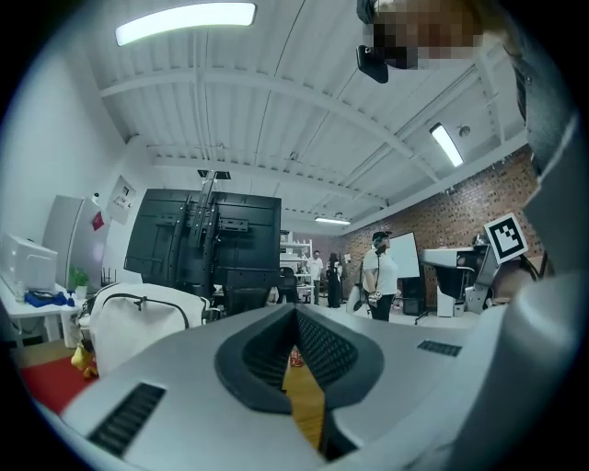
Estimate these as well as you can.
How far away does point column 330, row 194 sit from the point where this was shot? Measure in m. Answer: 3.448 metres.
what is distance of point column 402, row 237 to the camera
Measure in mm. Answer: 2550 millimetres.
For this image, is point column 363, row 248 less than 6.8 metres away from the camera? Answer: Yes.
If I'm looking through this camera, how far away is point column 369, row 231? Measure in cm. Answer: 412.5 centimetres.
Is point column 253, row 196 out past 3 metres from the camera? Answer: No.
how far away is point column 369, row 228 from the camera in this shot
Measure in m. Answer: 4.139 metres.
